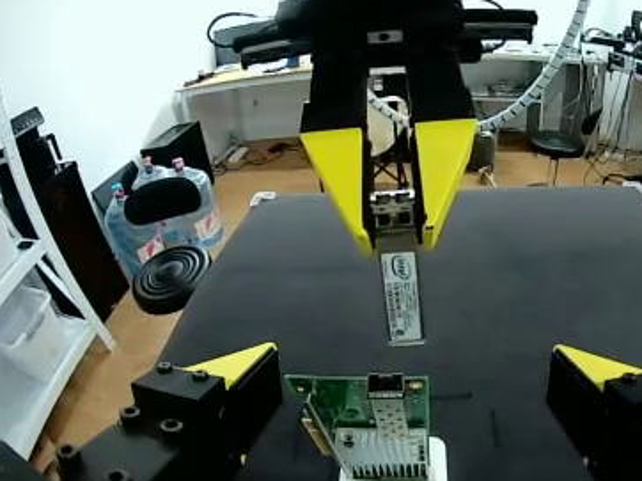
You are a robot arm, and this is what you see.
range to the surface at (164, 66) = 2.39 m
which farther the optical module at (403, 290) or the surface at (520, 149) = the surface at (520, 149)
distant one of the surface at (245, 84), the surface at (156, 346) = the surface at (245, 84)
